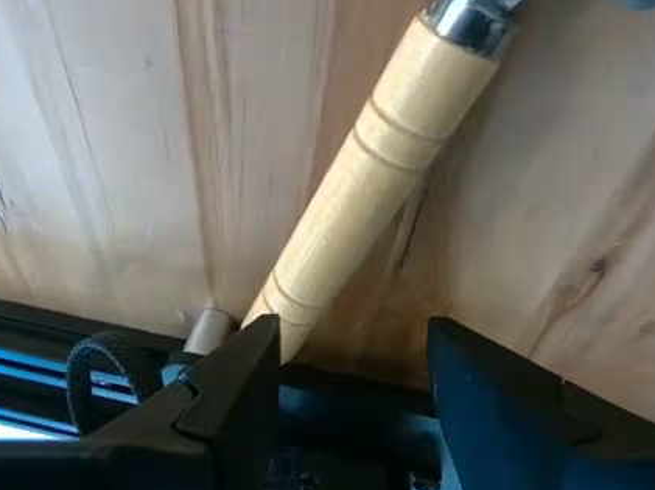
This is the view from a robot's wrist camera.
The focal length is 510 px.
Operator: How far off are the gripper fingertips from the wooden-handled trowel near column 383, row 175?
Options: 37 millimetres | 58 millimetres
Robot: 37 millimetres
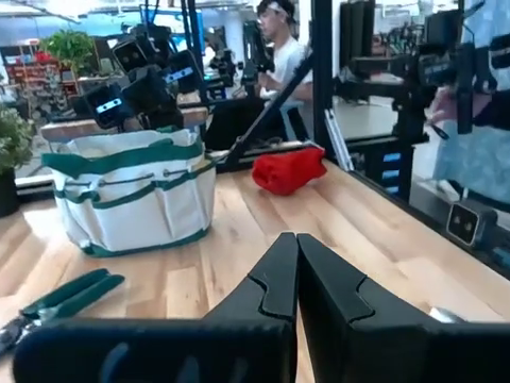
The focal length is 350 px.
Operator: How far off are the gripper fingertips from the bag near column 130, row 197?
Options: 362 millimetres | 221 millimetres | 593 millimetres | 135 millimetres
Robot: 362 millimetres
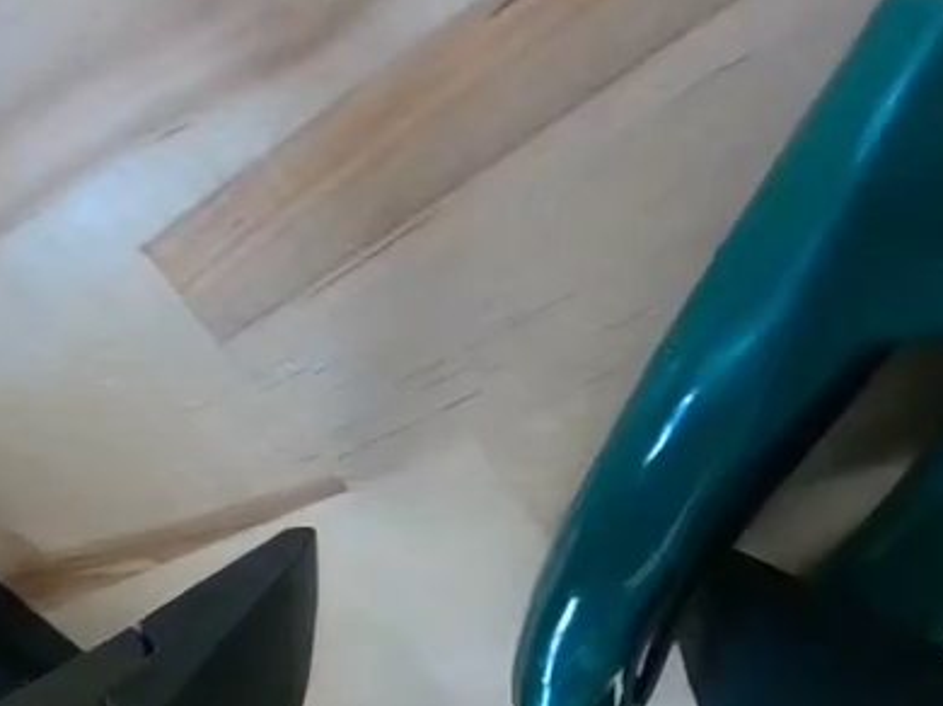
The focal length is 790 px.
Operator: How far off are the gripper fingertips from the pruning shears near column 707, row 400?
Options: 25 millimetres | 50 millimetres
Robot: 50 millimetres
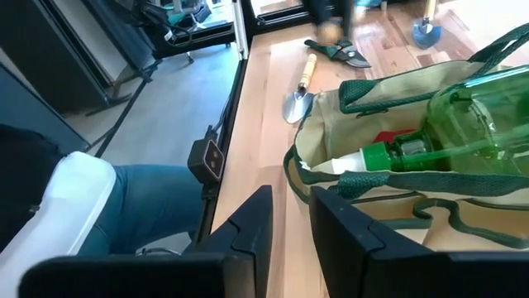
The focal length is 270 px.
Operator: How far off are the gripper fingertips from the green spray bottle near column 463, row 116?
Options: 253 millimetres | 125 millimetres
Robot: 125 millimetres
